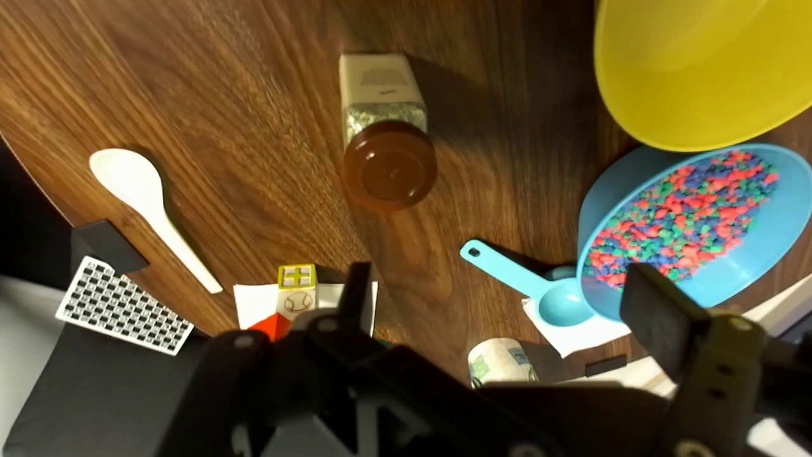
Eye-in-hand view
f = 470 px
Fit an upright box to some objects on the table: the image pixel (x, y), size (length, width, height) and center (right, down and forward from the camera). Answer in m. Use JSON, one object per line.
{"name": "spice jar", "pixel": [390, 164], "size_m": [0.040, 0.040, 0.122], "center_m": [-0.015, -0.064, 0.246]}

